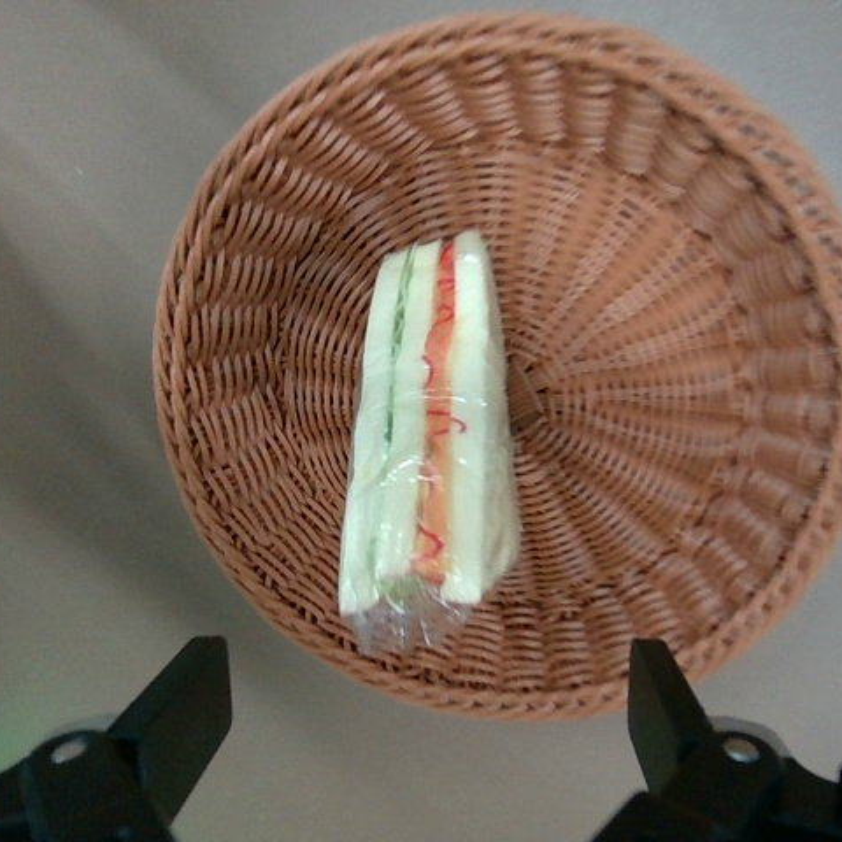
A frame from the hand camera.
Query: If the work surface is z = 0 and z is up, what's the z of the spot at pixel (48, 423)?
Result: 0.0 cm
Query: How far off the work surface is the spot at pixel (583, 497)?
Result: 1.6 cm
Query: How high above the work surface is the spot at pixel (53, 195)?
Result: 0.0 cm
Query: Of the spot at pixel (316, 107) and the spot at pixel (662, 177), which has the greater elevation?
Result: the spot at pixel (316, 107)
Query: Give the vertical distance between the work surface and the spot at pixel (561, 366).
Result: 1.6 cm
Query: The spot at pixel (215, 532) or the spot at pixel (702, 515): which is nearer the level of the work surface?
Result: the spot at pixel (702, 515)
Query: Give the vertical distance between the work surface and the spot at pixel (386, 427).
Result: 8.8 cm
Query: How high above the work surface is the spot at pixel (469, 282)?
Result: 5.0 cm
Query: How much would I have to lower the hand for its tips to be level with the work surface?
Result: 17.9 cm
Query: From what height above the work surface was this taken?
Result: 31.6 cm
